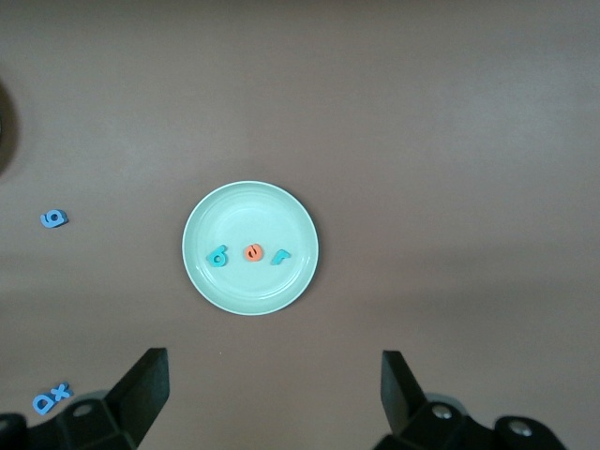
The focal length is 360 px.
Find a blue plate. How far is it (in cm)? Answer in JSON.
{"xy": [242, 215], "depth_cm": 54.6}
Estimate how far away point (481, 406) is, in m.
0.579
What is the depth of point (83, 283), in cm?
56.5
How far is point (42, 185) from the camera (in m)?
0.548
